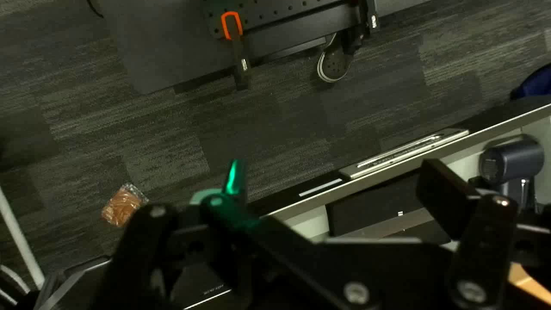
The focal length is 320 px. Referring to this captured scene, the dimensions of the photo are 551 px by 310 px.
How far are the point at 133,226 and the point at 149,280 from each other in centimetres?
2.5

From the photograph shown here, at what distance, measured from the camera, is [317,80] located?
4.562 feet

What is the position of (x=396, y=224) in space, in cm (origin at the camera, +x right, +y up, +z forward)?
(21.4, -12.3, 56.4)

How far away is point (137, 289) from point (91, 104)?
1.420 metres

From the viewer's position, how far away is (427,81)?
146.0 cm

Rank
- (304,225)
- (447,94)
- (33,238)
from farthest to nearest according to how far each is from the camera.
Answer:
(447,94) > (33,238) > (304,225)

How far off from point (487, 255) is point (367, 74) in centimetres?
143.9

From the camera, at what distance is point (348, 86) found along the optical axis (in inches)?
55.58

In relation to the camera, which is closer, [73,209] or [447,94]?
[73,209]

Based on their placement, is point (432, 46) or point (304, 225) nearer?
point (304, 225)

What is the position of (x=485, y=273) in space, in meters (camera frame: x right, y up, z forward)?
(0.048, -0.027, 0.072)

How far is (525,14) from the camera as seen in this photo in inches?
59.09

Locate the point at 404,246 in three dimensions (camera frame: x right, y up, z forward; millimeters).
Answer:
(38, -27, 94)

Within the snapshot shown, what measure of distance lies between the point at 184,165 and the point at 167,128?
171 mm

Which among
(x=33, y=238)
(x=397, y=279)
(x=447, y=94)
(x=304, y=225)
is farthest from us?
(x=447, y=94)

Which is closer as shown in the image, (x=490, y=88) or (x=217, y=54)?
(x=217, y=54)

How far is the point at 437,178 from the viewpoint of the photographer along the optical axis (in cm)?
14.4

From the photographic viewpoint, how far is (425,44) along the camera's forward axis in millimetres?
1443

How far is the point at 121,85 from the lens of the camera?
1.288 metres

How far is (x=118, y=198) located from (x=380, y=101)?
1214 mm

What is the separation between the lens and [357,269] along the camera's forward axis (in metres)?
0.074

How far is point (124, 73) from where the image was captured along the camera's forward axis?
128.6 centimetres

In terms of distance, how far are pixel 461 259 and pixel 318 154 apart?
1.347m
